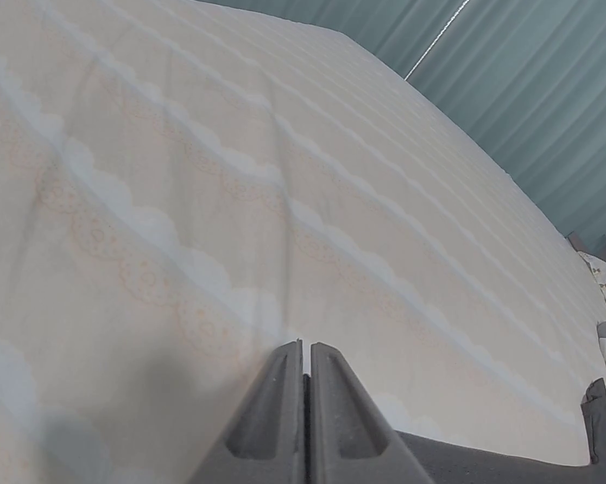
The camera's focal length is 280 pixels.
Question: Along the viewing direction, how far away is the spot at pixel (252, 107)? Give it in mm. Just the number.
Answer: 214

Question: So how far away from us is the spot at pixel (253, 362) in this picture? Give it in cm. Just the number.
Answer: 10.4

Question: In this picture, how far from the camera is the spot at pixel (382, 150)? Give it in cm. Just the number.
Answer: 30.2

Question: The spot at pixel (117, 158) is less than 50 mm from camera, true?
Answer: nope

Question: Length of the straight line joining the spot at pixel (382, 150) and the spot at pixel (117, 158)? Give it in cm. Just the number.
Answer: 26.5

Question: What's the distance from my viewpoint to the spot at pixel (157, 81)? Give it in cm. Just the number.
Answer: 17.3

